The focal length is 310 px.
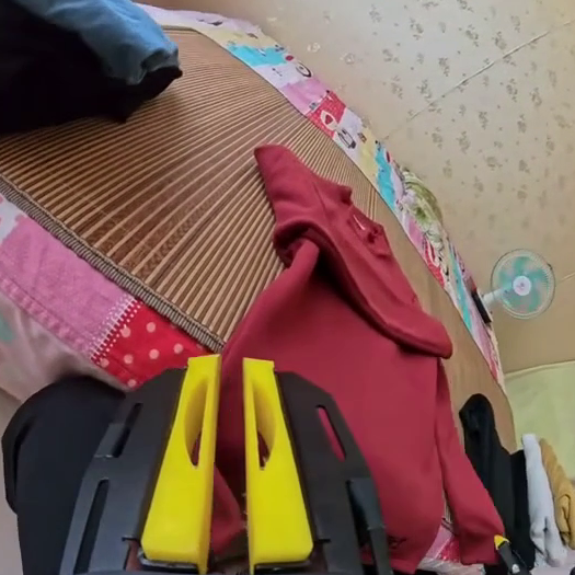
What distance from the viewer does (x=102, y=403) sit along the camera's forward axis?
0.206m

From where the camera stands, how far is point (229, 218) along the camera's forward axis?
370mm

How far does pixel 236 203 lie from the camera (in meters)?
0.398

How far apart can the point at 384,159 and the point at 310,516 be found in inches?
63.13

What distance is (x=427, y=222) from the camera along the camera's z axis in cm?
138.1

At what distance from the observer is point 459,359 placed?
889mm

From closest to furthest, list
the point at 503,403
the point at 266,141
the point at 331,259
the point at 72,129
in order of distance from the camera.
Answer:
the point at 72,129 < the point at 331,259 < the point at 266,141 < the point at 503,403

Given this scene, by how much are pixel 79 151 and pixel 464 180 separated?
182.5 cm

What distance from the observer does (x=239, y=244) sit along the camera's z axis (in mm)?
354

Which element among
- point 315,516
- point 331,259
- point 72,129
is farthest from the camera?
point 331,259

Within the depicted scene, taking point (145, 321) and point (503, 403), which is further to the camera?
point (503, 403)

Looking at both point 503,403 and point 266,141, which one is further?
point 503,403

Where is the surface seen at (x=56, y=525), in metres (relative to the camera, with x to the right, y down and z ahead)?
(-0.152, 0.151, 0.123)

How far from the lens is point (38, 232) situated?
19.8cm

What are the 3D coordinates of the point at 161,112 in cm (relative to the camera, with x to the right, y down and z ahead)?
(-17.1, -27.1, 40.8)

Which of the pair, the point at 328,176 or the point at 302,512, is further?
the point at 328,176

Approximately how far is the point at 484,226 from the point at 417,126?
2.210 feet

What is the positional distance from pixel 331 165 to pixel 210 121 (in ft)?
1.195

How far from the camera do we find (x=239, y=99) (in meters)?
0.626

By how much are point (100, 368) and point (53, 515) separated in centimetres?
12.2

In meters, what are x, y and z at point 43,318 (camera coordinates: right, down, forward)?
(-0.188, 0.014, 0.192)

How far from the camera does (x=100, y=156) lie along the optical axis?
28.3 cm

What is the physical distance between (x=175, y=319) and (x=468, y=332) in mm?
1245
